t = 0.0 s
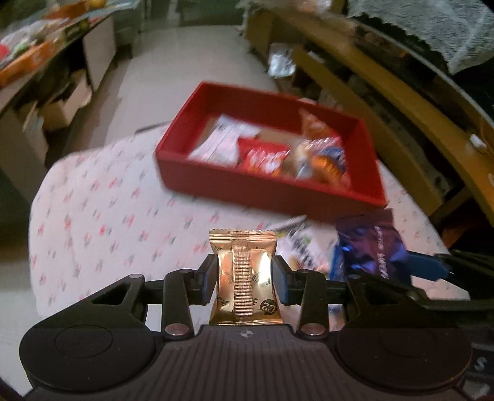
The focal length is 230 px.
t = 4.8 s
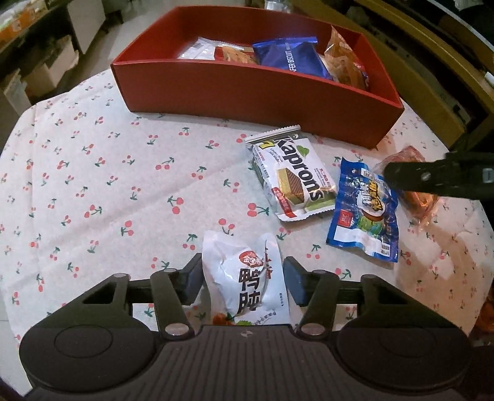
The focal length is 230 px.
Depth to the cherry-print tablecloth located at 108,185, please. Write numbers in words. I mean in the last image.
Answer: one hundred eighty-three millimetres
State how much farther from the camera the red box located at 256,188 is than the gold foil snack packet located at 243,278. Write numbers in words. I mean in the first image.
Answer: one hundred twenty-two millimetres
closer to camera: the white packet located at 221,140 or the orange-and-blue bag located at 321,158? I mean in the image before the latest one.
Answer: the orange-and-blue bag
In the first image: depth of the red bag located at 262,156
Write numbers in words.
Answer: three hundred sixteen millimetres
